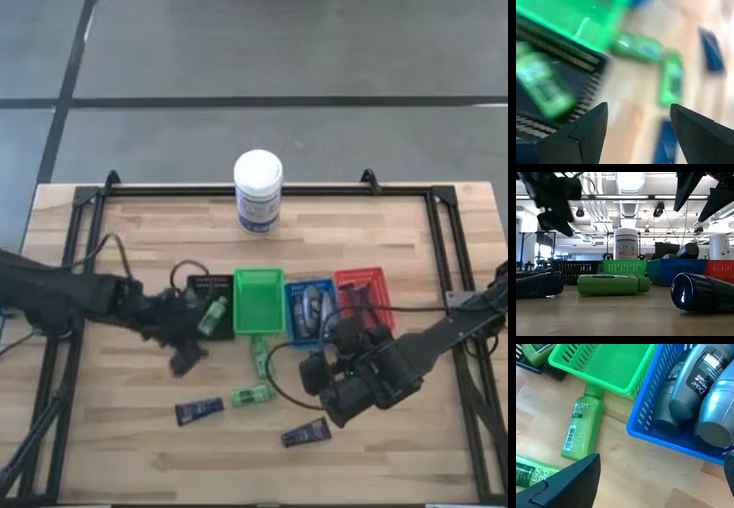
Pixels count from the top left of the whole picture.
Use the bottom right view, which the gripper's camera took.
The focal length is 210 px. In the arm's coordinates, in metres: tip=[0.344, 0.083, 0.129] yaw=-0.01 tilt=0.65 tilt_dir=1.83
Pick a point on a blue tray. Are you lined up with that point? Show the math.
Blue tray: at (655, 427)
Going straight down, the gripper lands at: (680, 477)
Gap right in the picture ≈ -0.026 m
Gap up in the picture ≈ 0.053 m
Picture right, in the arm's axes = (cos(yaw), sin(yaw)) = (cos(-0.01), sin(-0.01)) = (1.000, -0.010)
Picture up, in the arm's axes = (-sin(yaw), cos(yaw)) = (0.010, 1.000)
Move = gap right × picture right + gap up × picture up = -0.026 × (1.000, -0.010) + 0.053 × (0.010, 1.000) = (-0.025, 0.053) m
Goal = tip + move = (0.344, 0.083) + (-0.025, 0.053) = (0.319, 0.136) m
Length of the move = √((-0.025)² + 0.053²) = 0.059 m
Lined up (within 0.02 m)? 0.059 ≥ 0.02, so no
